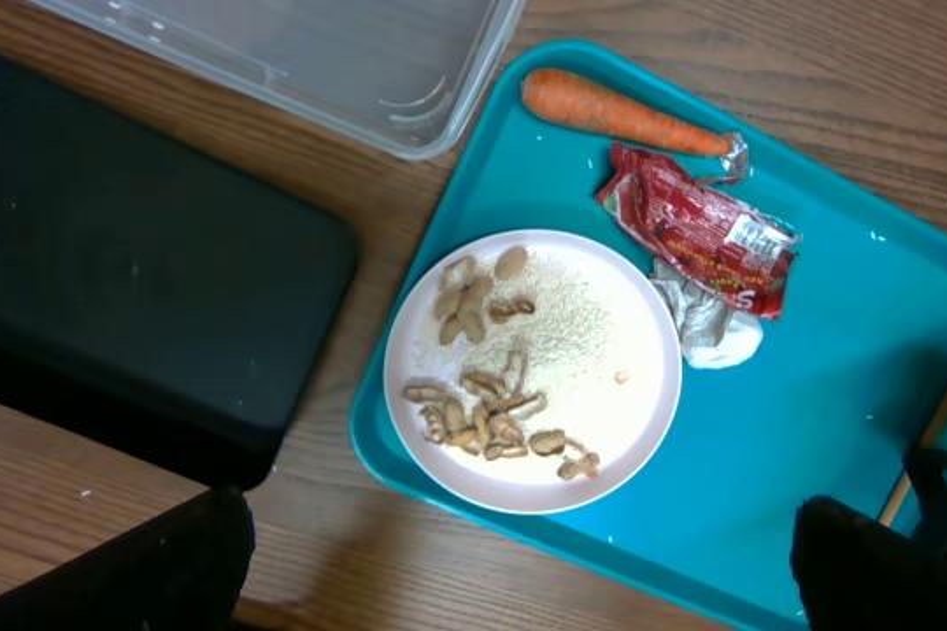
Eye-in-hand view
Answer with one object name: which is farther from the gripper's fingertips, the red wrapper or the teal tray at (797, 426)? the teal tray
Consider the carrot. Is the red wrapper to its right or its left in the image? right
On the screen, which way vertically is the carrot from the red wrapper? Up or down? up
